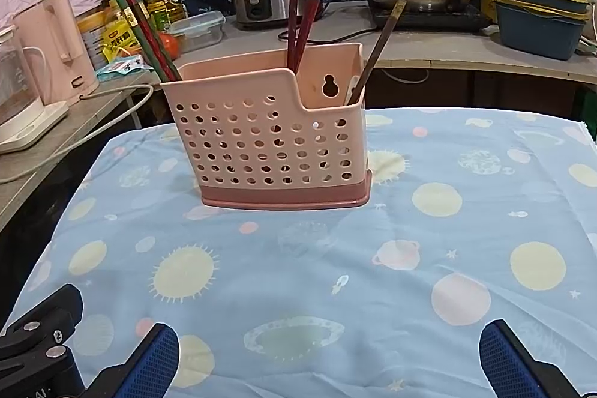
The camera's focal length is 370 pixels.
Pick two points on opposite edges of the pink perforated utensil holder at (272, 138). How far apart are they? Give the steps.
Physical size ≈ 16.1 cm
Edges: (261, 52), (272, 209)
Apparent size = sqrt((272 - 261)^2 + (209 - 52)^2) = 157 px
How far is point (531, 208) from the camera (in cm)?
33.9
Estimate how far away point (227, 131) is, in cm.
33.0
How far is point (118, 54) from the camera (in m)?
0.783
